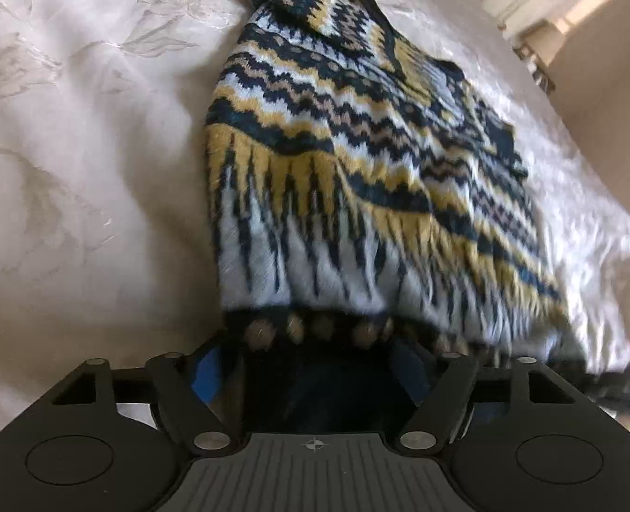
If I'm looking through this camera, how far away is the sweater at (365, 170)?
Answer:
Approx. 0.216m
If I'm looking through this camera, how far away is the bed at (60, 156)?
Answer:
Approx. 0.110m
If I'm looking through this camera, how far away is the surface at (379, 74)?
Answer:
Approx. 0.295m
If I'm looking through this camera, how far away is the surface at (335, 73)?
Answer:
Approx. 0.250m
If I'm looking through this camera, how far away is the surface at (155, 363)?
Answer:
Approx. 0.088m
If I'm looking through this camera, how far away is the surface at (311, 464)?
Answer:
Approx. 0.054m
